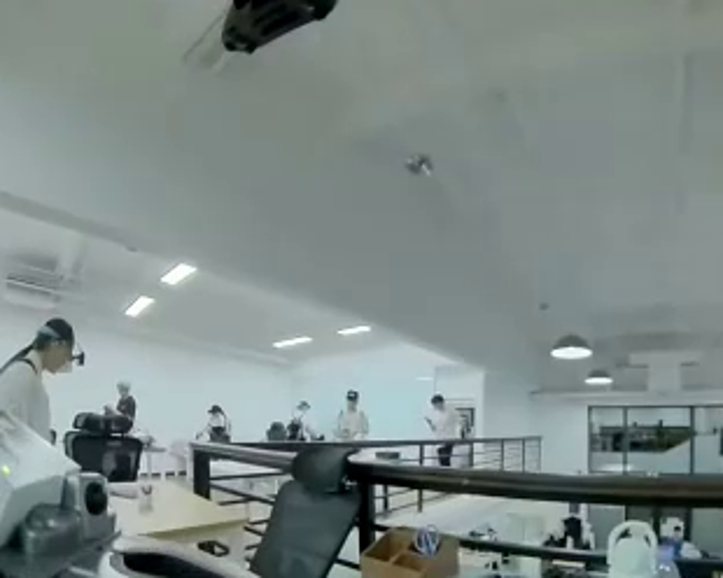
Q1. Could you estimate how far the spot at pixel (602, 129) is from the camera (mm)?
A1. Approx. 2457 millimeters

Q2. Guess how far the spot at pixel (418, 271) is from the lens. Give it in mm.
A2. Approx. 3933 millimeters

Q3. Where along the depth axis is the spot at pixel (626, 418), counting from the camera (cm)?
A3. Approx. 490.1 centimeters

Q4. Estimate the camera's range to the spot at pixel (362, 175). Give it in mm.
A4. Approx. 3428 millimeters

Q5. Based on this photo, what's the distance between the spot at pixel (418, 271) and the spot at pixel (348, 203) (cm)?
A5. Approx. 108.9 centimeters

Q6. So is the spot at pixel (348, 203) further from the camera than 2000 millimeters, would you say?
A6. Yes

